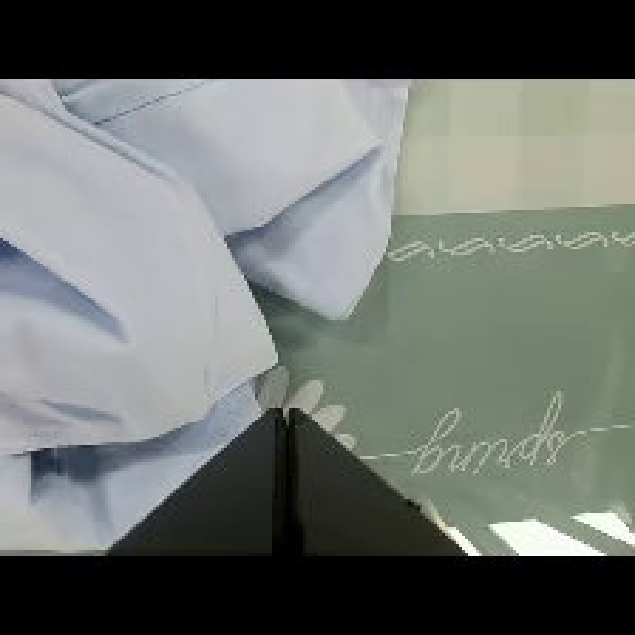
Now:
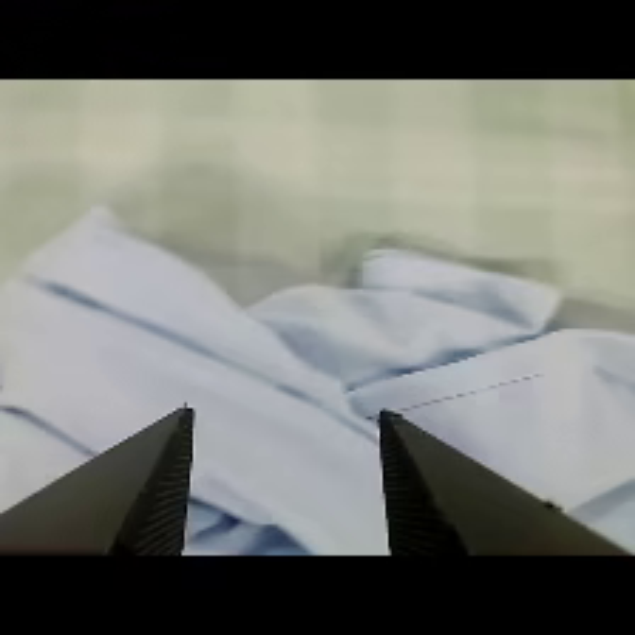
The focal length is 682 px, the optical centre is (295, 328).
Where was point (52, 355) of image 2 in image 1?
out of view
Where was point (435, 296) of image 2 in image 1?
out of view
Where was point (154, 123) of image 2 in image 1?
out of view
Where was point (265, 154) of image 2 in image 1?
out of view
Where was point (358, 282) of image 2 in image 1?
out of view
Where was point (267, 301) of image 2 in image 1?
out of view
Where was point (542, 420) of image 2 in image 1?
[284, 119]
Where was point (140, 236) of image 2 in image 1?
out of view
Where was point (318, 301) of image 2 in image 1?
out of view
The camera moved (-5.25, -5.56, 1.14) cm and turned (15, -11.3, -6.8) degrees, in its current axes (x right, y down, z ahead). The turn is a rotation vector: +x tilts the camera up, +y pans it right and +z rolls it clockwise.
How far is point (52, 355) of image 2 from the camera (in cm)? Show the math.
Same point in image 1: out of view, so can't triangulate
Depth by eye: about 31.0 cm
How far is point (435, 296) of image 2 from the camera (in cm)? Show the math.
Same point in image 1: out of view, so can't triangulate
Depth by eye: about 33.6 cm
